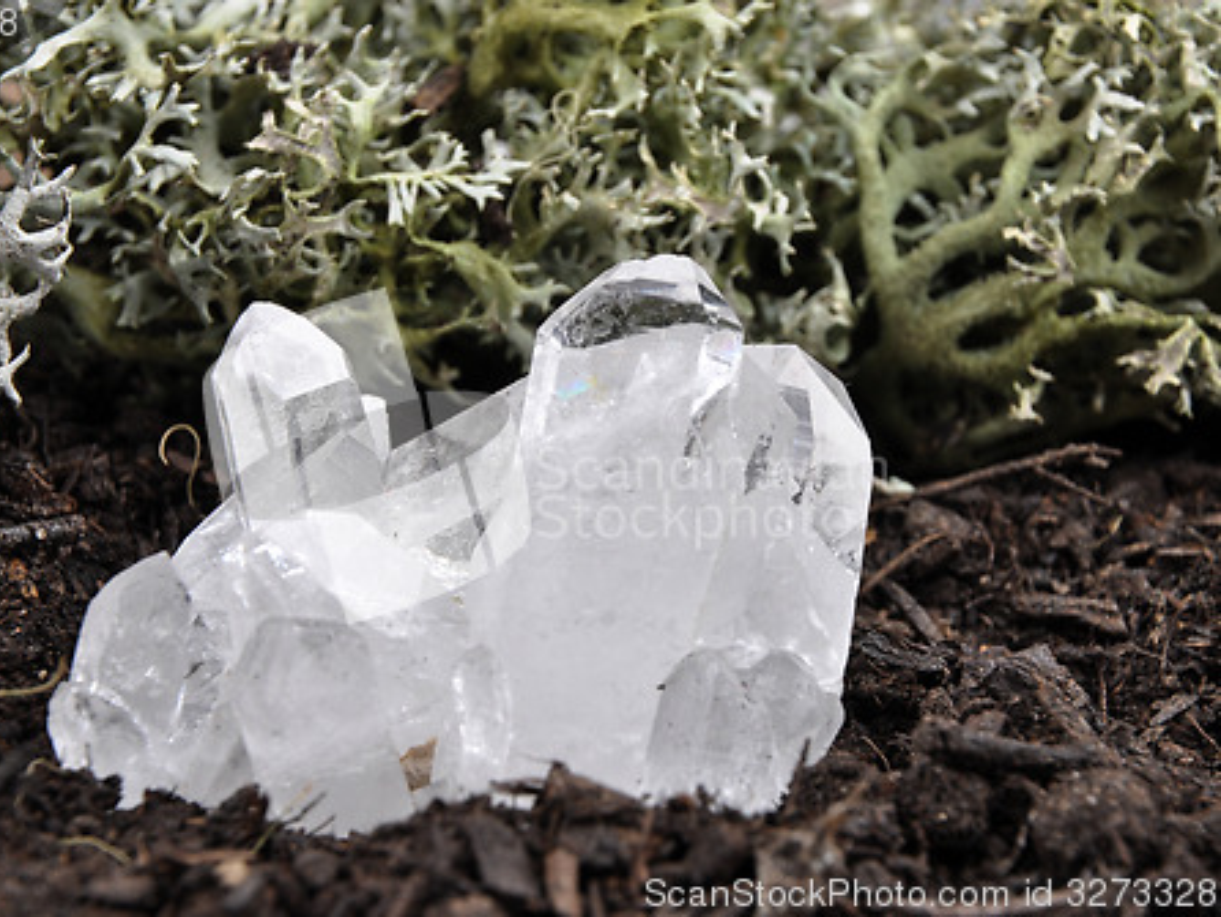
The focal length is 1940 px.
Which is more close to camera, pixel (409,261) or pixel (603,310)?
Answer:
Pixel (603,310)
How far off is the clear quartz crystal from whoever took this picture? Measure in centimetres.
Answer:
About 14 cm
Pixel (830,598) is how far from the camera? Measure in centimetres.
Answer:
About 15 cm
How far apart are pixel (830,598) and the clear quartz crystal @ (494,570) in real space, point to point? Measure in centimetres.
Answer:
About 3 cm
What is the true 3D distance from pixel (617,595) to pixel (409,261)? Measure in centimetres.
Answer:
About 6 cm
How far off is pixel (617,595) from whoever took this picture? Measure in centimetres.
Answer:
About 14 cm
